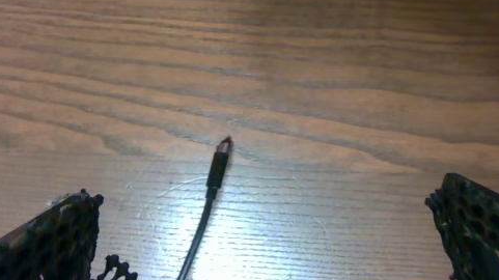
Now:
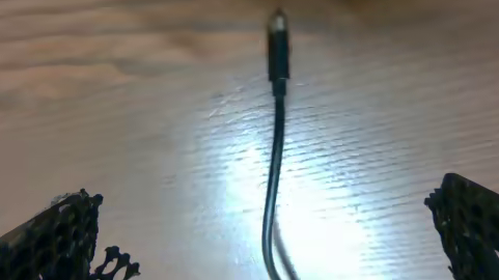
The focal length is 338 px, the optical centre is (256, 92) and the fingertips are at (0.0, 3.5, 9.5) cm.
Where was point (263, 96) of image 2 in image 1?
[203, 192]
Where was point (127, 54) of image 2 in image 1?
[114, 133]
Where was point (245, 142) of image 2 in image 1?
[180, 222]
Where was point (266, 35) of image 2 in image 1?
[214, 152]
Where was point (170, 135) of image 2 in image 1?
[126, 202]
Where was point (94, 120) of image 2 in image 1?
[74, 174]
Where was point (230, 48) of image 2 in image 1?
[190, 151]
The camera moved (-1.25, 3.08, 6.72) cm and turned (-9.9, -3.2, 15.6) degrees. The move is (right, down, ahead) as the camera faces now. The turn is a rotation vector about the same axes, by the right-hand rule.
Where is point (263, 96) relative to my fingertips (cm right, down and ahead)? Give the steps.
In image 1: (203, 192)
Lens distortion: small
With the camera's turn undone = (203, 192) rotated by (9.9, 3.2, -15.6) degrees = (243, 139)
Shift in y = 139 - 96 = 43 px
Pixels from centre = 139 - 92 = 47 px
Depth = (focal length * move down - pixels from centre * move ahead) / shift = (338 * 3.08 - 47 * 6.72) / 43 = (1041.04 - 315.84) / 43 = 725.2 / 43 = 16.9 cm
Right of the camera = (x - centre x) * depth / focal length = (263 - 256) * 16.9 / 338 = 0.3 cm
Down from the camera = (y - centre y) * depth / focal length = (96 - 92) * 16.9 / 338 = 0.2 cm
From the fingertips = (right, down, depth) - fingertips = (0.3, 0.2, 16.9) - (0.0, 3.5, 9.5) = (0.3, -3.3, 7.4) cm
If I closed now, would that point be between the fingertips? no
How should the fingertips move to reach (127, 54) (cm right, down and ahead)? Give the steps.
In image 1: (114, 133)
Lens distortion: small
With the camera's turn undone = (114, 133) rotated by (9.9, 3.2, -15.6) degrees = (145, 108)
Shift in y = 108 - 54 = 54 px
Pixels from centre = 108 - 92 = 16 px
Depth = (focal length * move down - pixels from centre * move ahead) / shift = (338 * 3.08 - 16 * 6.72) / 54 = (1041.04 - 107.52) / 54 = 933.52 / 54 = 17.3 cm
Right of the camera = (x - centre x) * depth / focal length = (127 - 256) * 17.3 / 338 = -6.6 cm
Down from the camera = (y - centre y) * depth / focal length = (54 - 92) * 17.3 / 338 = -1.9 cm
From the fingertips = (right, down, depth) - fingertips = (-6.6, -1.9, 17.3) - (0.0, 3.5, 9.5) = (-6.6, -5.4, 7.8) cm
If I closed now, would that point be between the fingertips? no
